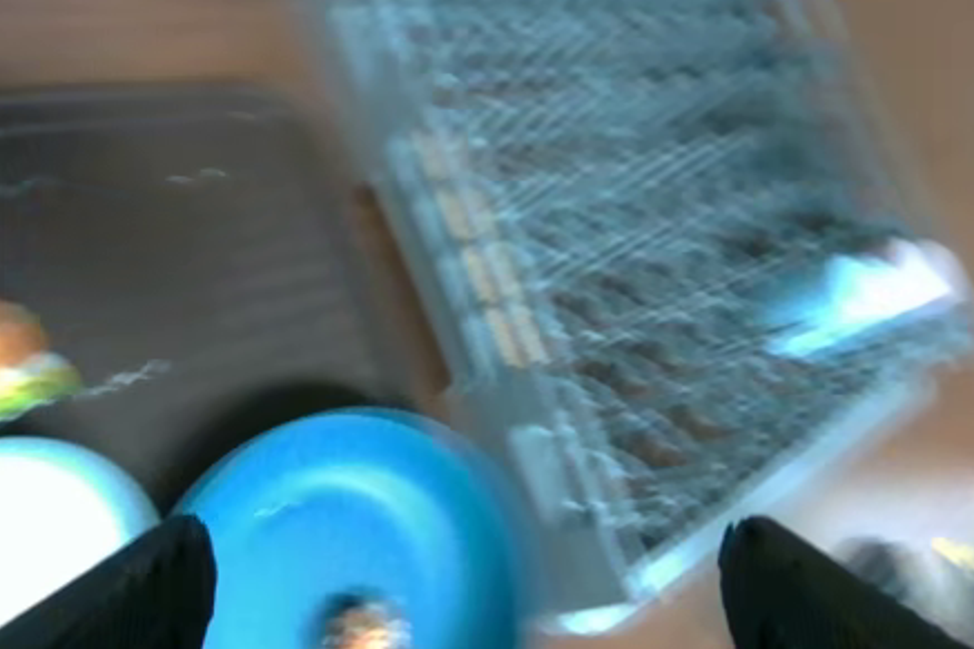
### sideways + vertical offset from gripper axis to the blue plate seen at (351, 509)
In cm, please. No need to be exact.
Left: 7 cm; down: 22 cm

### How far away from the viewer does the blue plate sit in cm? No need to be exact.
~41 cm

